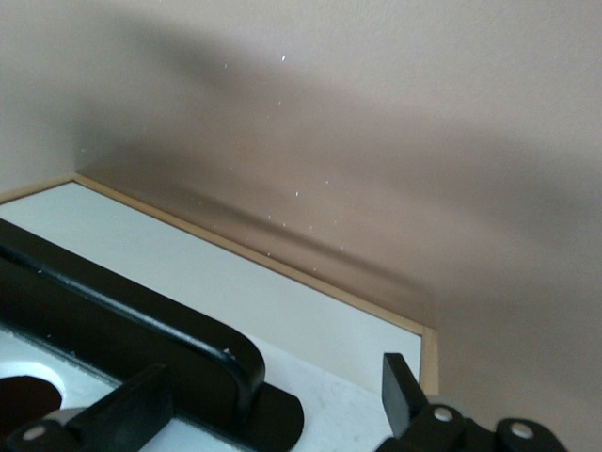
Q1. Farther one, the handle near [141, 330] or the spot at pixel [197, 72]?
A1. spot at pixel [197, 72]

Q2. In this picture, how far from the camera is the spot at pixel [87, 262]? Measure in centimeters.
A2. 14.9

Q3. Along the optical axis, what's the offset from the spot at pixel [13, 283] to the spot at pixel [199, 108]? Measure in centimeters.
A3. 11.5

Q4. Quick check: how far is the handle near [141, 330] from the spot at pixel [172, 329]? Measure in centimeters.
A4. 2.1

Q5. In this picture, how far from the camera is the spot at pixel [245, 65]? Measure in centimeters.
A5. 24.0

Q6. What's the difference between how far the spot at pixel [576, 230] is and how far the spot at pixel [172, 329] is from the camera? Measure in centimeters.
A6. 8.5

Q7. Between the spot at pixel [199, 108] and the spot at pixel [13, 283], what's the distance? Measure in centimeters.
A7. 16.4

